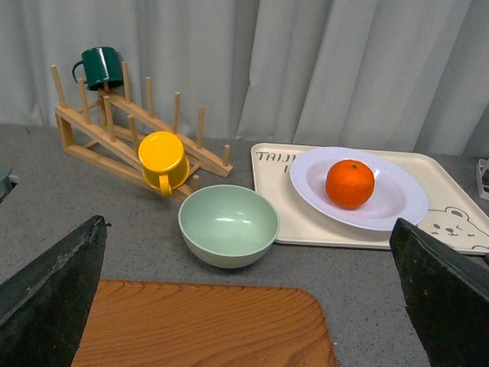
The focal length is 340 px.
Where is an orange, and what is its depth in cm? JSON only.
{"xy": [351, 184], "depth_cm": 52.9}
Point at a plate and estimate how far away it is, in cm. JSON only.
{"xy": [395, 198], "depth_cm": 60.1}
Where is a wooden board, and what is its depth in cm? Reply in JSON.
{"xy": [198, 325], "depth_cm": 37.6}
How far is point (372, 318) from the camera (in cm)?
40.5
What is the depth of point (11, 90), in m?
0.718
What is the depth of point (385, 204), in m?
0.595
